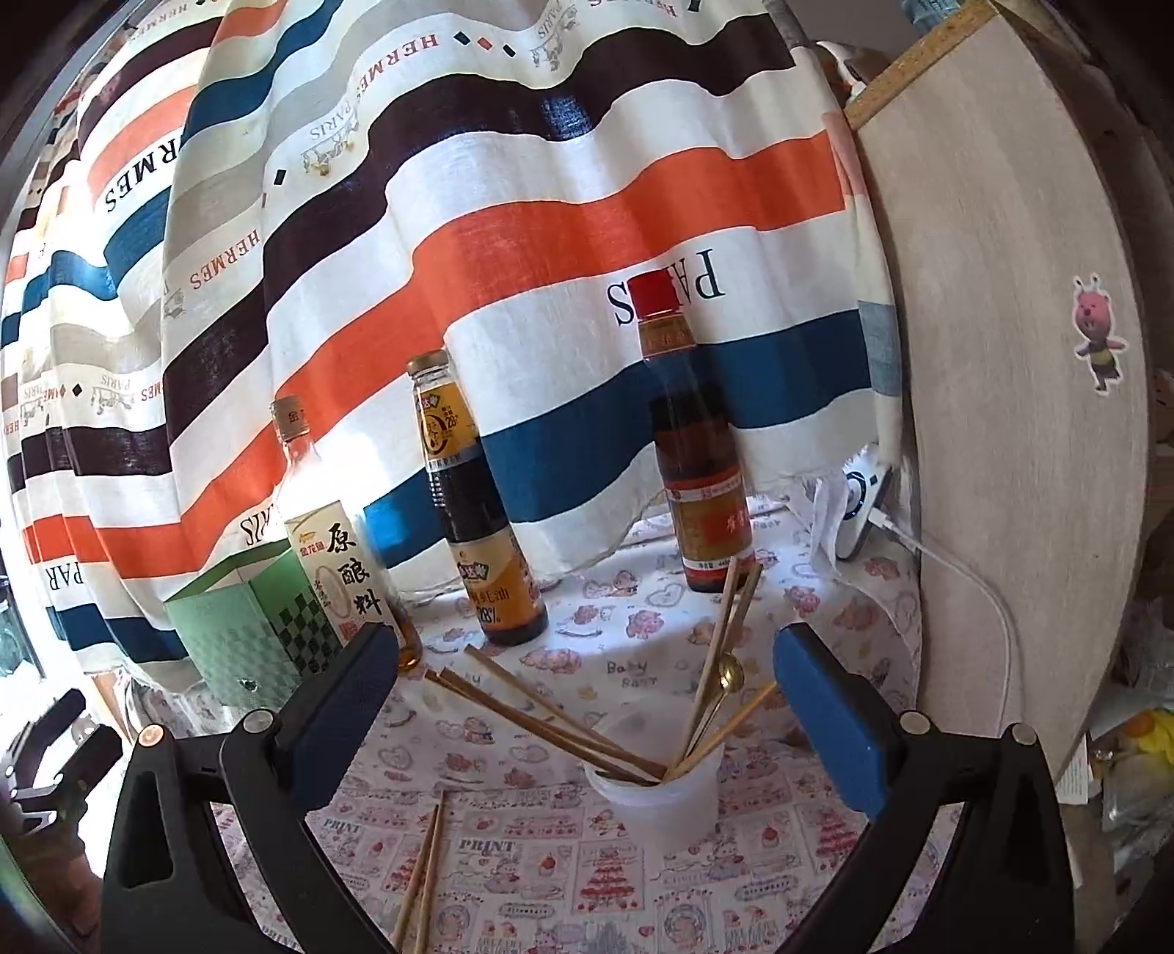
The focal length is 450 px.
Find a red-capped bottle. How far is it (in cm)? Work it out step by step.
Pixel: (690, 425)
Endpoints: (654, 438), (727, 421)
Size in the image = sqrt((727 - 654)**2 + (438 - 421)**2) = 75 px
Actual size ~ 5.7 cm
Distance = focal length * actual size / size in the image = 450 * 5.7 / 75 = 34.2 cm
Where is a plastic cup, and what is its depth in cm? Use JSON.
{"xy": [670, 816], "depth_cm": 24.1}
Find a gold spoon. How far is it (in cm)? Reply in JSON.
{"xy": [731, 677], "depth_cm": 26.0}
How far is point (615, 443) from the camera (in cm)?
31.6
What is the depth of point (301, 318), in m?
0.303
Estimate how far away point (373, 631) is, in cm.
9.7
